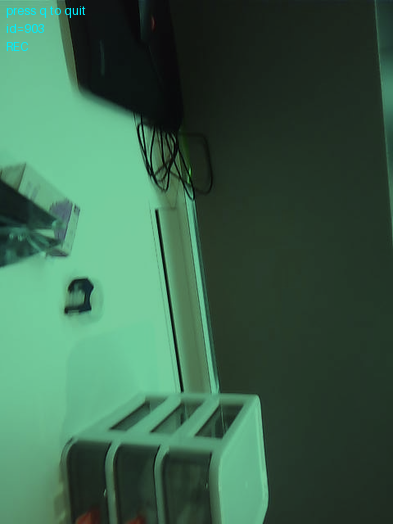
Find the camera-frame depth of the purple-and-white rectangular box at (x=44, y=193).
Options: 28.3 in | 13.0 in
13.0 in
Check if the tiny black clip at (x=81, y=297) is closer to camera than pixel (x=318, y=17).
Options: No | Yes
Yes
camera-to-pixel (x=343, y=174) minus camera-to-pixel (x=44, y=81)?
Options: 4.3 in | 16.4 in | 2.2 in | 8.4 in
8.4 in
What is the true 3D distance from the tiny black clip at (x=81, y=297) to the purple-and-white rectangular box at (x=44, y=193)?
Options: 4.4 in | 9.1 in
4.4 in
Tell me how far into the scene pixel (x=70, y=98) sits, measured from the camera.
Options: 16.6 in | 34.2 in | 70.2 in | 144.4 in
16.6 in
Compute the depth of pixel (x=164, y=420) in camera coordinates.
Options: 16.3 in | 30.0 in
16.3 in
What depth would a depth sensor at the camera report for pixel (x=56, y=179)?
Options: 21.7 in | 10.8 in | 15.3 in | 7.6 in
15.3 in
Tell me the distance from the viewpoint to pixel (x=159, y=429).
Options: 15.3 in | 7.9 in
15.3 in
